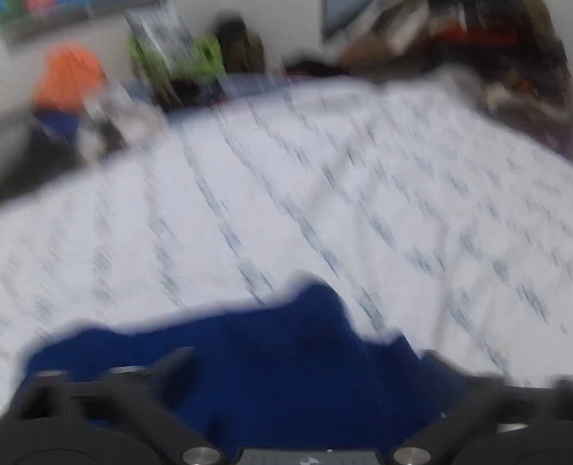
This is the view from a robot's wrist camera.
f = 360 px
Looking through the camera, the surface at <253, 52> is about 238 cm away.
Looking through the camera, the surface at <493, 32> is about 114 cm away.
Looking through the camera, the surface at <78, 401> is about 8 cm away.
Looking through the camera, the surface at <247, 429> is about 15 cm away.
